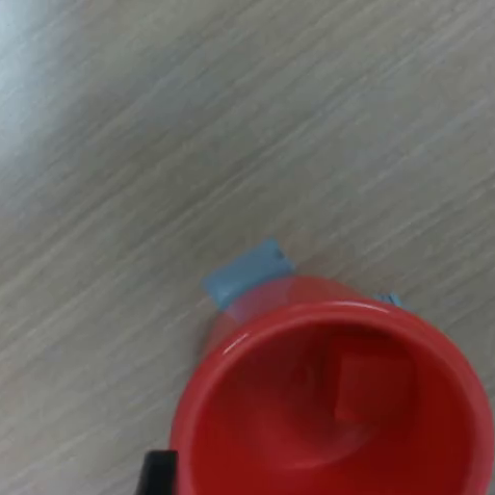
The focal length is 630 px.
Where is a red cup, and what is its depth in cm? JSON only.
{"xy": [323, 391], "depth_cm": 25.5}
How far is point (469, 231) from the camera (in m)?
0.252
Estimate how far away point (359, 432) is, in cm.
25.7
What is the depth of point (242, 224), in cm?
24.9
